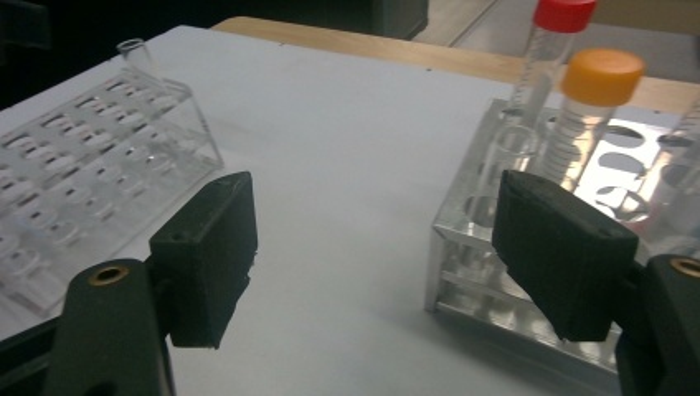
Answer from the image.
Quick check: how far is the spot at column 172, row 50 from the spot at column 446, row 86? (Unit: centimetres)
~36.6 cm

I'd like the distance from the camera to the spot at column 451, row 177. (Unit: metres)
~0.266 m

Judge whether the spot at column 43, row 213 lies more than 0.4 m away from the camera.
nope

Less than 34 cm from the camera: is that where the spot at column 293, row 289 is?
yep

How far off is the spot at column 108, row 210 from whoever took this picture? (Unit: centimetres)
~23.0 cm

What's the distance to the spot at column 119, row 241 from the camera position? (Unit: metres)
~0.244 m

